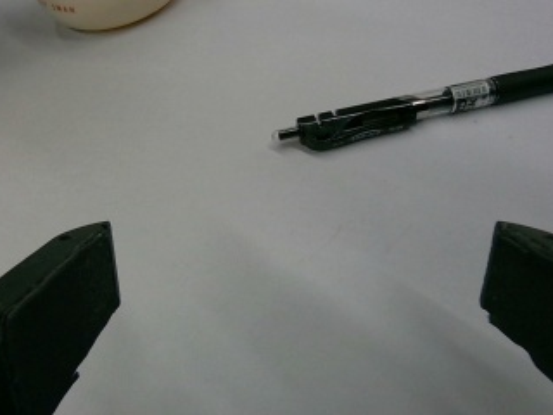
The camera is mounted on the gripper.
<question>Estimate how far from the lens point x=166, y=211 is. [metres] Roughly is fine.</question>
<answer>About 0.15 m.</answer>
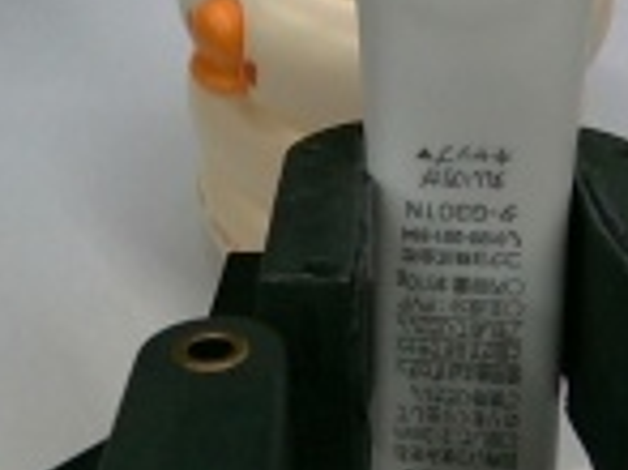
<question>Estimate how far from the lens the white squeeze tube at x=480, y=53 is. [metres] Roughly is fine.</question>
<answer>About 0.08 m.</answer>
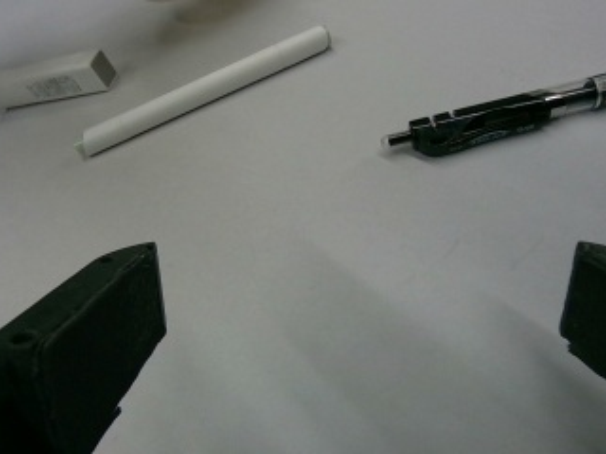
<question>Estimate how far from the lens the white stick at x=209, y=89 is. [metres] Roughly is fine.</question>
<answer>About 0.22 m.</answer>
